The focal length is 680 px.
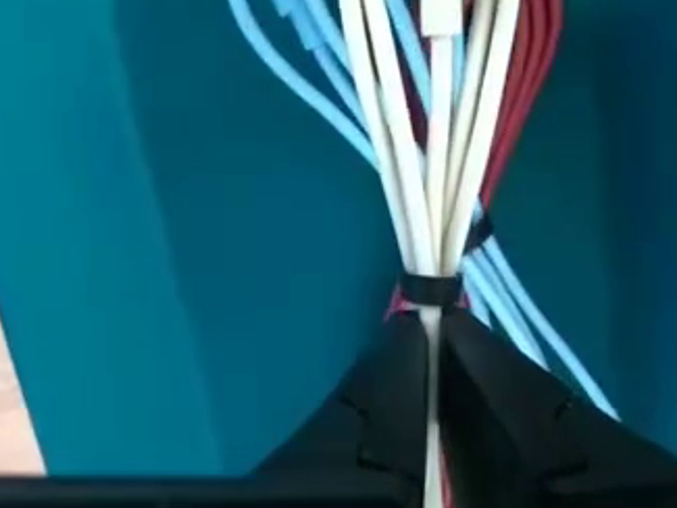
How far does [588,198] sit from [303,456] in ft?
0.43

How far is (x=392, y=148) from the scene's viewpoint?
10.2 centimetres

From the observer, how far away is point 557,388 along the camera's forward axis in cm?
7.6

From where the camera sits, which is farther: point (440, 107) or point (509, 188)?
point (509, 188)

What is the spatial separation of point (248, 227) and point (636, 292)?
10.2cm

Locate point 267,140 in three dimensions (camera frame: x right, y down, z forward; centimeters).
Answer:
(-1.8, -2.8, 16.8)

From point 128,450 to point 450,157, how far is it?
12.6cm

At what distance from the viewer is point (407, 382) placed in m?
0.08

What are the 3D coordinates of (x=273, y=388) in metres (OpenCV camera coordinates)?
(-0.017, 0.036, 0.183)

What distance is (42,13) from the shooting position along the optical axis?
0.15 metres

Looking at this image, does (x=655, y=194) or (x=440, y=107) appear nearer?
(x=440, y=107)

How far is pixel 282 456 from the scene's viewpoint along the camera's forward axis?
0.205ft

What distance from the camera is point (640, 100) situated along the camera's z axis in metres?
0.16

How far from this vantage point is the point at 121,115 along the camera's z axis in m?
0.16

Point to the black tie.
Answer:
(425, 292)

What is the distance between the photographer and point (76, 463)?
0.583ft

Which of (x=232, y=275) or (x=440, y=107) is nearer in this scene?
(x=440, y=107)

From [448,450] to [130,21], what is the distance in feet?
0.41
